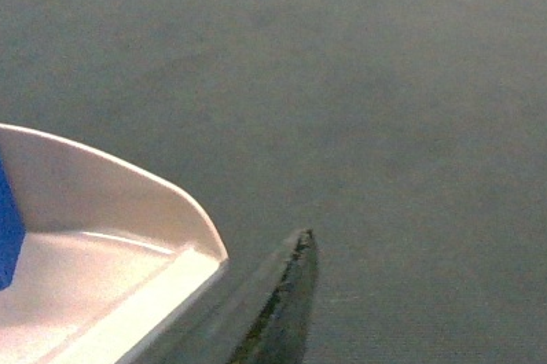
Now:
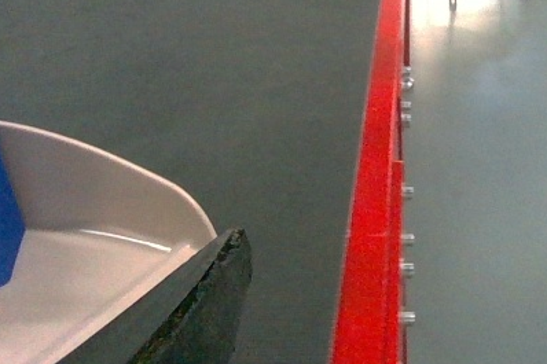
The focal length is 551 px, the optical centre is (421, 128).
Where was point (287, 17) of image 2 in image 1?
[474, 31]
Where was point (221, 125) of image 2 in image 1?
[496, 147]
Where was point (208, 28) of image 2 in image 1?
[401, 42]
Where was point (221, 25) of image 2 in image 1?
[412, 39]
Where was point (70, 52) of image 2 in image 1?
[279, 67]
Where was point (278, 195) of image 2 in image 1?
out of view
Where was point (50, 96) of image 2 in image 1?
[294, 115]
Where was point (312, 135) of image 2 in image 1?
out of view
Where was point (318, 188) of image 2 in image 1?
out of view
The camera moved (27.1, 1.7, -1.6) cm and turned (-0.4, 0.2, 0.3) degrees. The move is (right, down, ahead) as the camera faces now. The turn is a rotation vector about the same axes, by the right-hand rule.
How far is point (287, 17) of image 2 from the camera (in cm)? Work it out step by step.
Same point in image 1: (474, 31)
Lens distortion: small
Without the rotation = (474, 31) rotated by (0.4, -0.2, -0.3) degrees = (472, 27)
Parallax in x = 472 - 287 = 185 px
Pixels from centre = 472 - 421 = 51 px
Depth = (focal length * move right - pixels from centre * move ahead) / parallax = (551 * 27.1 - 51 * (-1.6)) / 185 = (14932.1 - (-81.6)) / 185 = 15013.7 / 185 = 81.2 cm
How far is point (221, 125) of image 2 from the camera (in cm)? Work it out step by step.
Same point in image 1: (496, 147)
Lens distortion: small
Without the rotation = (496, 147) rotated by (0.4, -0.2, -0.3) degrees = (494, 143)
Parallax in x = 494 - 221 = 273 px
Pixels from centre = 494 - 421 = 73 px
Depth = (focal length * move right - pixels from centre * move ahead) / parallax = (551 * 27.1 - 73 * (-1.6)) / 273 = (14932.1 - (-116.8)) / 273 = 15048.9 / 273 = 55.1 cm
